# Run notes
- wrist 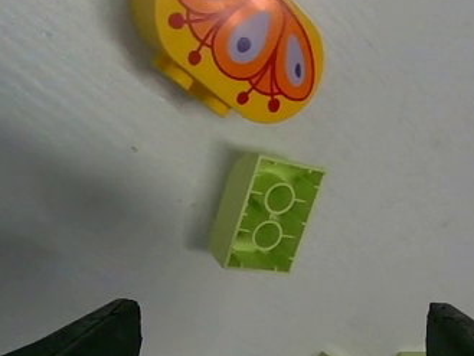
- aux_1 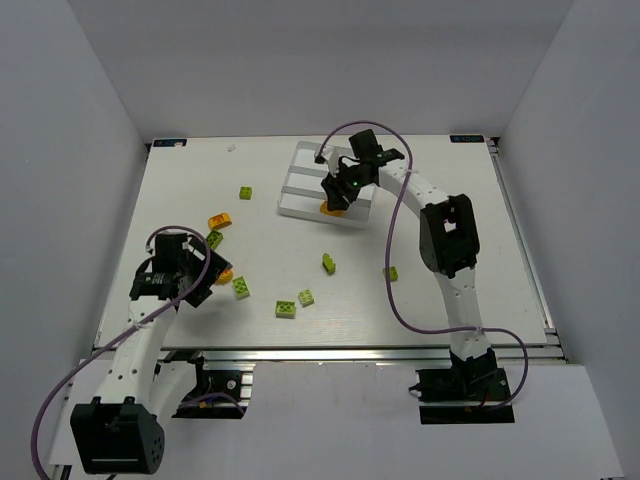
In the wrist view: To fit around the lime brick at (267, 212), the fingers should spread 3.5 centimeters.
